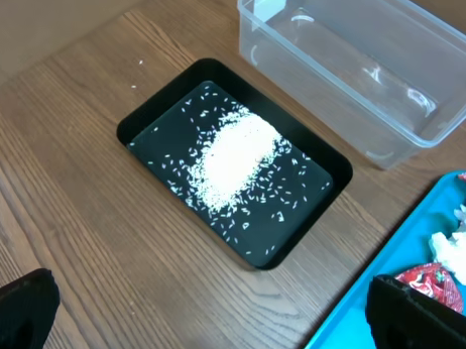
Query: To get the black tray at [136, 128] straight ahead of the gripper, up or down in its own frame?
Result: down
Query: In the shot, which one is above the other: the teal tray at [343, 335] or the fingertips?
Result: the fingertips
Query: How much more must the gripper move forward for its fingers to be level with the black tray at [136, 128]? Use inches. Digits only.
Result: 14.4
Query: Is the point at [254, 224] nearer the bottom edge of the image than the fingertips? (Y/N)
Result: N
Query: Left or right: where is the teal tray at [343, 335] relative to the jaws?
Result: right
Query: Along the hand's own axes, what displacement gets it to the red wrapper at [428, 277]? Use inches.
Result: right 9.9, then down 8.1, then forward 8.4
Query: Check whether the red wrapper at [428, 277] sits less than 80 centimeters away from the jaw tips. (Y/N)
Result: Y
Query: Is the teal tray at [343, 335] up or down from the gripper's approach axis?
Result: down
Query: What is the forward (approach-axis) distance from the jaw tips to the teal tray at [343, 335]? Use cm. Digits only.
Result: 18.0
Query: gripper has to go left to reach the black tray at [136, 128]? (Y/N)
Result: Y
